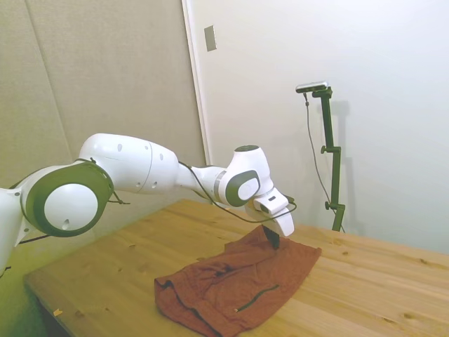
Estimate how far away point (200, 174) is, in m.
0.75
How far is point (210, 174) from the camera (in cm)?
73.7
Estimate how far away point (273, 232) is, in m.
0.82
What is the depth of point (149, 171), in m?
0.52
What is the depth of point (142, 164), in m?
0.51
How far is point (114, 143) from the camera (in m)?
0.49
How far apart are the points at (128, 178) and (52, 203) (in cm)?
14.0
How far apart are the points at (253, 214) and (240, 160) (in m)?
0.23
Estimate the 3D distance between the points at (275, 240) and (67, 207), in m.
0.61
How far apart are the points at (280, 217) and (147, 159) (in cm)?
39.0
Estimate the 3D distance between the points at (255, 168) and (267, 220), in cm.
17.4
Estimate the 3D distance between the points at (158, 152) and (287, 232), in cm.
41.2
